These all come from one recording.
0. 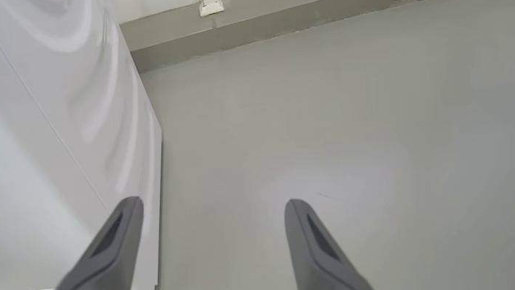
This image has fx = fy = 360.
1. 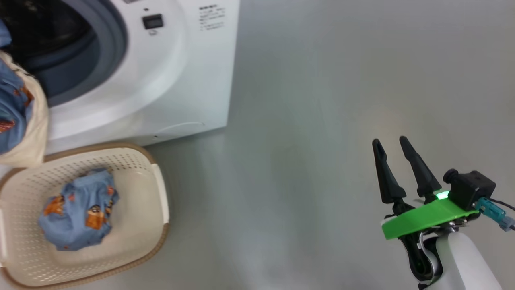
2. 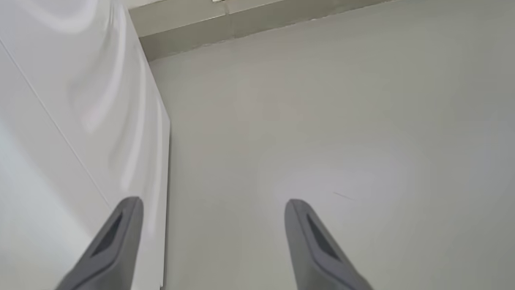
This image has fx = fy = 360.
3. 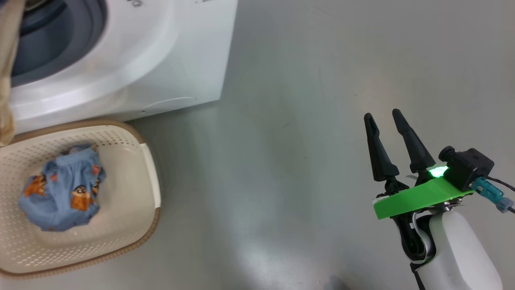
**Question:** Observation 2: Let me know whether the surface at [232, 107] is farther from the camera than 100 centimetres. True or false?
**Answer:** false

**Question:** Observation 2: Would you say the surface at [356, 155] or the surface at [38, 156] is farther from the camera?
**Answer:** the surface at [356, 155]

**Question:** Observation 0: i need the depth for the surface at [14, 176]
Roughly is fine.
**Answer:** ~28 centimetres

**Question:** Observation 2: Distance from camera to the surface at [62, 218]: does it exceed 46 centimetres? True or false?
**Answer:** false

